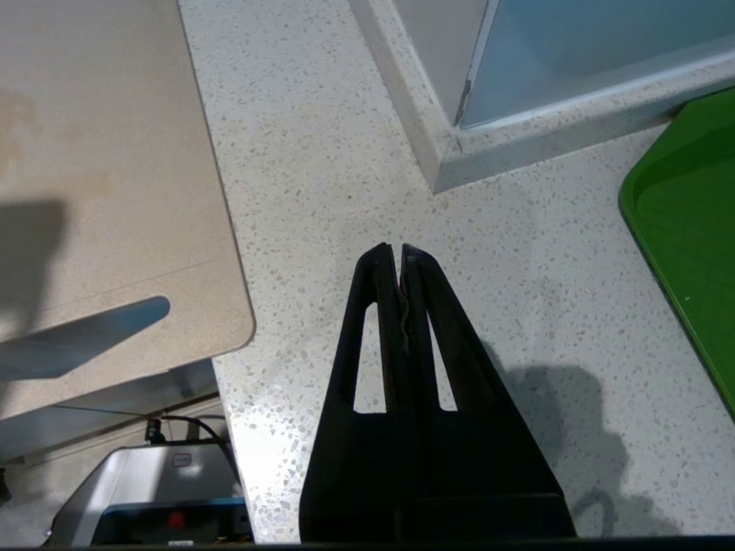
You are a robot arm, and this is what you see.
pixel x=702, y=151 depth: 0.350 metres.
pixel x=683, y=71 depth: 0.347 metres.
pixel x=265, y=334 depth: 0.315 metres.
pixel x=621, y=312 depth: 0.323 metres.
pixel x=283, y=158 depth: 0.361 metres.
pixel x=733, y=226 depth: 0.340 metres.
